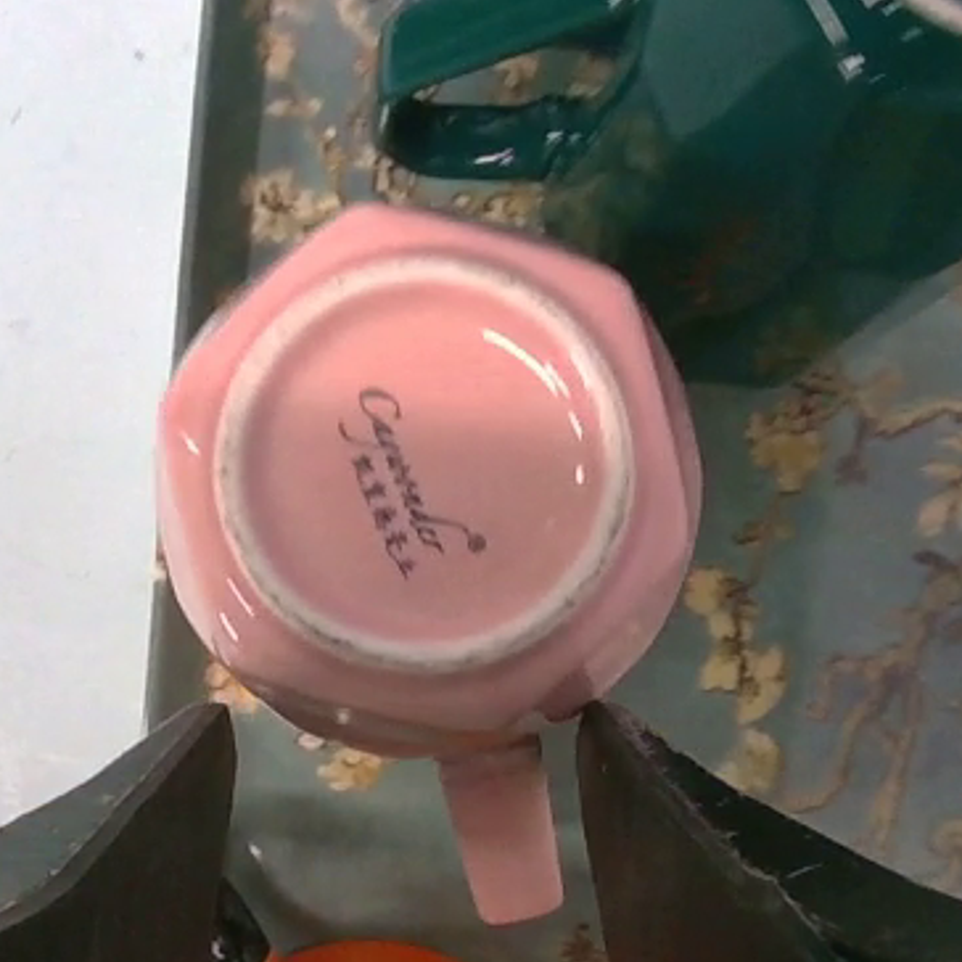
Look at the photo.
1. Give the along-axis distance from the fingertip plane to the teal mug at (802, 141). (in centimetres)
About 4.8 cm
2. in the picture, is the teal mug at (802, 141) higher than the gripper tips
Yes
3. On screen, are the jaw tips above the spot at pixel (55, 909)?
Yes
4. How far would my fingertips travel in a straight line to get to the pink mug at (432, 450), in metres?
About 0.047 m
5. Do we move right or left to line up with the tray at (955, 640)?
Right
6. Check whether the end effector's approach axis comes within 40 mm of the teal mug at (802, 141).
No
